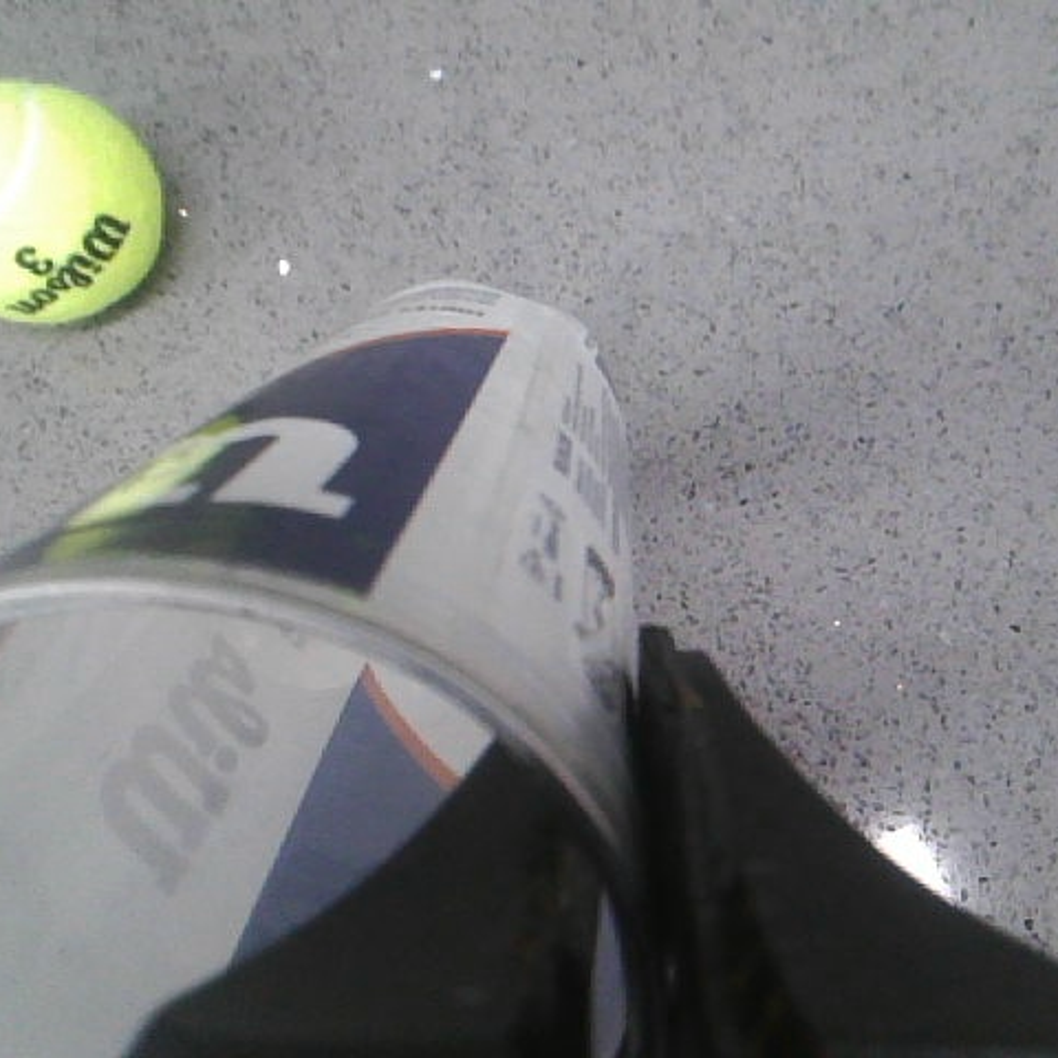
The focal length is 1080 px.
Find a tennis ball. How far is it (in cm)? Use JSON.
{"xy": [34, 188], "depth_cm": 28.8}
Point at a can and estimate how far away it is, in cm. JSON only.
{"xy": [190, 715], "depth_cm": 15.0}
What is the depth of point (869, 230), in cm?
34.8
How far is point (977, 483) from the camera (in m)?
0.324
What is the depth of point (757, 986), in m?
0.065
